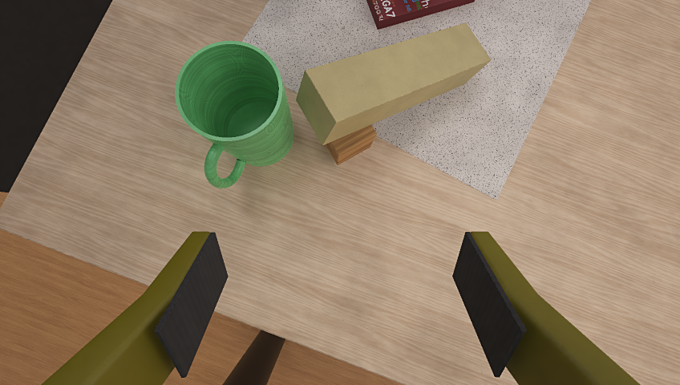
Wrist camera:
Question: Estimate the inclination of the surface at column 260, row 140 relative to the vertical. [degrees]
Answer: 1°.

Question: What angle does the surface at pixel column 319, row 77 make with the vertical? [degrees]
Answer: 71°.

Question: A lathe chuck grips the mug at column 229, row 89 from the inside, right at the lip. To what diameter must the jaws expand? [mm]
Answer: 80 mm.

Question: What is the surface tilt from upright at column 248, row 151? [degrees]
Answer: 2°.

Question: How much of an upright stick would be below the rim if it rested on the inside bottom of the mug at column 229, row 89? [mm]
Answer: 101 mm.

